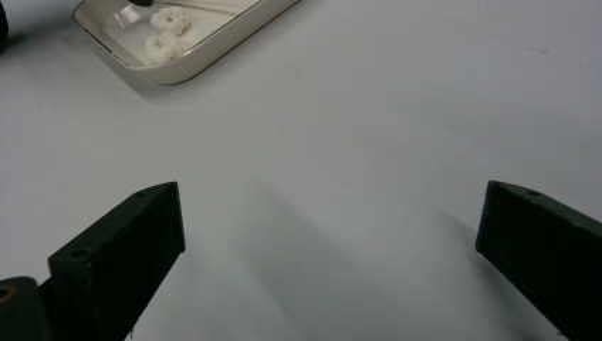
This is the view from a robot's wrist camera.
From where this photo was taken, how far away is the point at (490, 74) in millimetres? Don't use digits.
One hundred forty millimetres
Could you figure out which of the point at (257, 73) and the point at (531, 313) is farther away?
The point at (257, 73)
please estimate depth for the point at (298, 83)
(in millimetres) Don't use digits.
One hundred sixty-three millimetres
What's the camera's distance to the point at (46, 114) in millimetres? Don't use digits.
One hundred ninety-five millimetres
